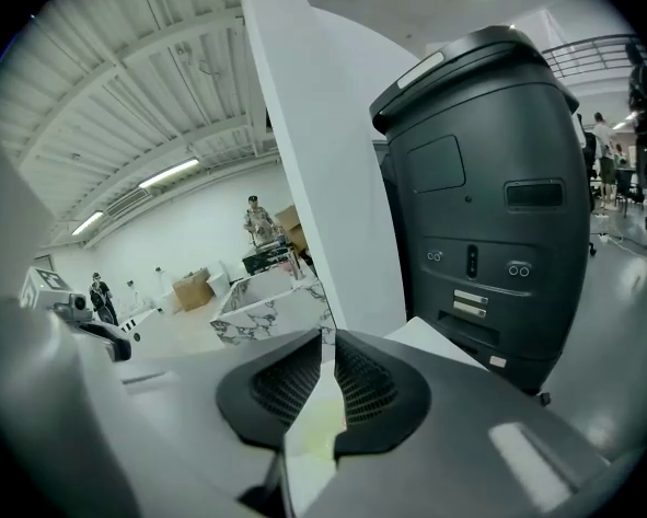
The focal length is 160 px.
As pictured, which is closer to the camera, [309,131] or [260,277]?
[309,131]

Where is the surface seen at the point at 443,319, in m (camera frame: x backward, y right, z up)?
(-0.468, 0.405, -0.207)

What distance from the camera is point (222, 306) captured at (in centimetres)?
65.5

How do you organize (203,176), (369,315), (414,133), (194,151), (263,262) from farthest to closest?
(203,176) > (194,151) > (263,262) > (369,315) > (414,133)

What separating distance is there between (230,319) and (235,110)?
291.4 centimetres

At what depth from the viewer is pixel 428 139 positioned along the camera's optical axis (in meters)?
0.32

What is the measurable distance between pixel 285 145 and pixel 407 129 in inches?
13.87

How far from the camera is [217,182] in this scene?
3324 millimetres

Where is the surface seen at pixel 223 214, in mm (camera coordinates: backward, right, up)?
(-3511, -2366, 1050)

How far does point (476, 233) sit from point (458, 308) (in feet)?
0.77

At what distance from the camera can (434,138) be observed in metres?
0.30

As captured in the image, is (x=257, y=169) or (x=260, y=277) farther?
(x=257, y=169)

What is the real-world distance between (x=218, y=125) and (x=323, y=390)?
3.28 m

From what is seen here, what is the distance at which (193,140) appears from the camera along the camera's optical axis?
1829mm

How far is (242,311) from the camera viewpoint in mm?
569

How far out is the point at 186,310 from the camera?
3.00m

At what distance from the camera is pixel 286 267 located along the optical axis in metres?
1.01
